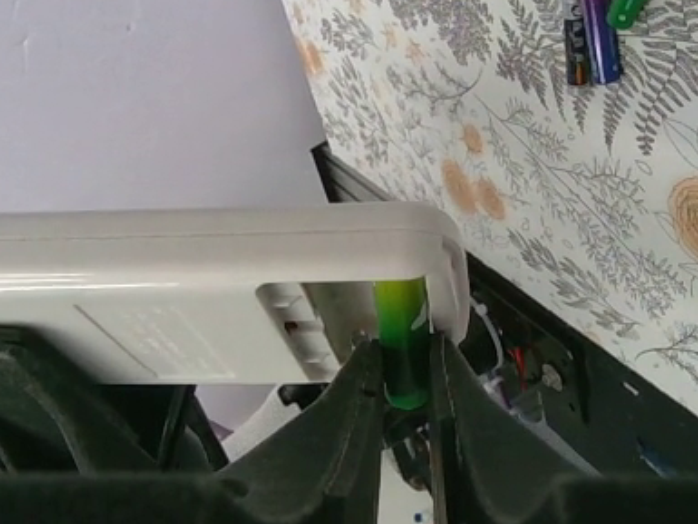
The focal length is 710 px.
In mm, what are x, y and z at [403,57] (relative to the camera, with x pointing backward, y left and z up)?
(-448, -35, 129)

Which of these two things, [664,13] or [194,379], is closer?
[194,379]

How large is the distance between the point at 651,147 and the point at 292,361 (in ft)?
0.619

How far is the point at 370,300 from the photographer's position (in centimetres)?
14.8

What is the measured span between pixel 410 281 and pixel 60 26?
0.572m

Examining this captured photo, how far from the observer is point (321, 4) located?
538 millimetres

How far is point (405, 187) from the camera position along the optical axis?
22.06 inches

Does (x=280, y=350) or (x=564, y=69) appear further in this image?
(x=564, y=69)

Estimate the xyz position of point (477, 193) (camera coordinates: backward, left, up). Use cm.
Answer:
(-44.1, -8.1, 4.3)

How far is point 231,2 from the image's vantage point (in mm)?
647

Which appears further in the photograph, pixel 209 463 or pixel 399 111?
pixel 399 111

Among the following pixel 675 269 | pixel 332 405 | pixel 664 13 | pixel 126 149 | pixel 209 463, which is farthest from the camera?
pixel 126 149

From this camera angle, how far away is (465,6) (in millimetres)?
352

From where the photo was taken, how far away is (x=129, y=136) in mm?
662

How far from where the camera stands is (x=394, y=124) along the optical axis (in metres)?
0.518

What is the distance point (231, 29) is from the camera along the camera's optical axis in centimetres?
65.7

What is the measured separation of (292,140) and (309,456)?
0.658 meters

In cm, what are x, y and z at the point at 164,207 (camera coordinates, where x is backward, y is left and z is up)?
(-70.0, 17.5, 5.2)

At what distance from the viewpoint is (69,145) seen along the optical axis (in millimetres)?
645

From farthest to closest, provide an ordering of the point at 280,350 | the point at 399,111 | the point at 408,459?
the point at 408,459, the point at 399,111, the point at 280,350

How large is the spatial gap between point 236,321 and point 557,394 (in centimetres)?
37.2

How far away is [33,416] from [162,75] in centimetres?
53.4

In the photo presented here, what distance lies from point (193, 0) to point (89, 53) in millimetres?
99
